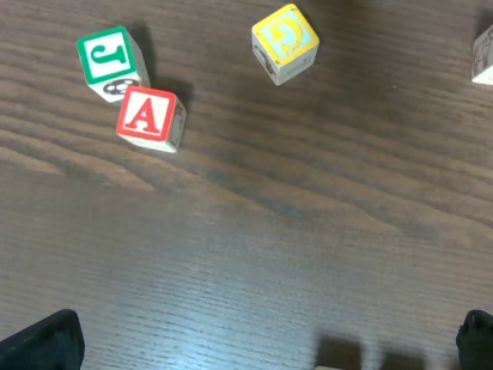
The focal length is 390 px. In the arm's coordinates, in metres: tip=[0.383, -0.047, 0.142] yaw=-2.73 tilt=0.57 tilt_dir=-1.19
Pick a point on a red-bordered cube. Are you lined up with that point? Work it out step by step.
Red-bordered cube: at (151, 119)
Going straight down, the gripper lands at: (259, 276)
Gap right in the picture: about -0.064 m
Gap up in the picture: about 0.090 m
Picture right, in the arm's axes = (cos(yaw), sin(yaw)) = (cos(-2.73), sin(-2.73)) = (-0.916, -0.400)
Picture up, in the arm's axes = (-sin(yaw), cos(yaw)) = (0.400, -0.916)
Move = gap right * picture right + gap up * picture up = -0.064 * (-0.916, -0.400) + 0.090 * (0.400, -0.916) = (0.095, -0.057) m
New position = tip + move = (0.383, -0.047) + (0.095, -0.057) = (0.478, -0.104) m
Distance to move = sqrt(0.095^2 + (-0.057)^2) = 0.111 m
Lined up (within 0.02 m)? 0.111 >= 0.02, so no
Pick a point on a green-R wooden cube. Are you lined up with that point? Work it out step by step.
Green-R wooden cube: at (109, 49)
Going straight down, the gripper lands at: (259, 276)
Gap right in the picture: about -0.090 m
Gap up in the picture: about 0.132 m
Picture right, in the arm's axes = (cos(yaw), sin(yaw)) = (cos(-2.73), sin(-2.73)) = (-0.916, -0.400)
Picture up, in the arm's axes = (-sin(yaw), cos(yaw)) = (0.400, -0.916)
Move = gap right * picture right + gap up * picture up = -0.090 * (-0.916, -0.400) + 0.132 * (0.400, -0.916) = (0.135, -0.085) m
New position = tip + move = (0.383, -0.047) + (0.135, -0.085) = (0.518, -0.132) m
Distance to move = sqrt(0.135^2 + (-0.085)^2) = 0.160 m
Lined up (within 0.02 m)? 0.160 >= 0.02, so no
